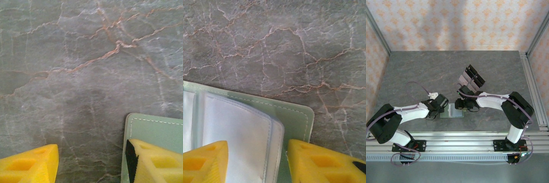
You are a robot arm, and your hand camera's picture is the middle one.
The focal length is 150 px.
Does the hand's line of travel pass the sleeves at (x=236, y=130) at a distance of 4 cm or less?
Yep.
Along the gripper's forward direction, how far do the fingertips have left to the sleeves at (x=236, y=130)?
Approximately 2 cm.
